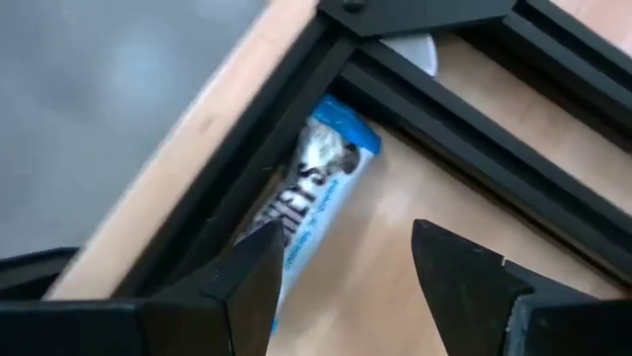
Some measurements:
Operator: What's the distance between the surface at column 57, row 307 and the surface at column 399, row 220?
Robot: About 11.6 centimetres.
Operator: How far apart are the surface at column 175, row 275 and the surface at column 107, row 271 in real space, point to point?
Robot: About 2.2 centimetres.
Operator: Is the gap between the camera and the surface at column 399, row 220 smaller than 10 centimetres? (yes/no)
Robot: No.
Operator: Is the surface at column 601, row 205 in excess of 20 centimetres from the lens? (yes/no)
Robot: No.
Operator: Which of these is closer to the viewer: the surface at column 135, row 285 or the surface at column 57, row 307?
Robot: The surface at column 57, row 307.
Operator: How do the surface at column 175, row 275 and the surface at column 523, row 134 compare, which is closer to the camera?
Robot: The surface at column 175, row 275.
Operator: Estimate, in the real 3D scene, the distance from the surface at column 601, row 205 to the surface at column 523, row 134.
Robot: About 4.0 centimetres.
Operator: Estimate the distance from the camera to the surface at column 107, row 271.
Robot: About 10.7 centimetres.
